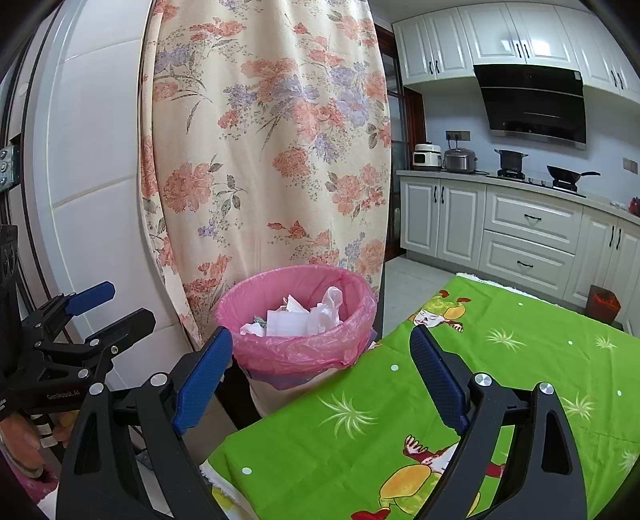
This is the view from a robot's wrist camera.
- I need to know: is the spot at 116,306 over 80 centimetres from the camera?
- No
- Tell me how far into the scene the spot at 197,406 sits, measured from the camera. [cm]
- About 7.3 centimetres from the camera.
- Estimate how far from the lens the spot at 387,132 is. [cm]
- That's 66.4 centimetres.
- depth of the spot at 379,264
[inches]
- About 31.3 inches.
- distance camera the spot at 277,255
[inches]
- 22.8 inches or so.
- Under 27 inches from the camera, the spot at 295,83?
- Yes
